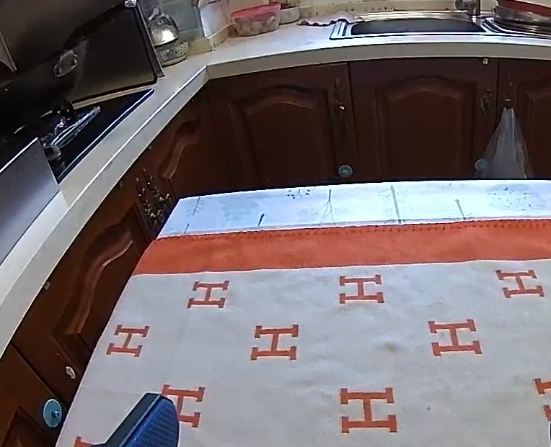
(1) Estimate, in the real 3D scene, the distance from the surface at (101, 263) to the surface at (275, 418). Give it in mm.
Solution: 411 mm
(2) Estimate, in the real 3D scene, the distance from the surface at (192, 336) to the surface at (281, 426). Give it in mm.
Solution: 151 mm
(3) How far into the scene is the surface at (192, 336), counting from the camera in mm?
Solution: 452 mm
(4) camera-to-surface at (128, 32) minus camera-to-surface at (281, 426) in mm?
Solution: 588 mm
(5) How far is the surface at (385, 16) located from the surface at (408, 332) in mm?
Solution: 1212 mm
(6) Is the surface at (385, 16) more in the foreground than the surface at (101, 263)? Answer yes or no.
Solution: No
(7) Work out how far the surface at (275, 418) is from the camera's viewpoint. Give it in mm.
Solution: 352 mm
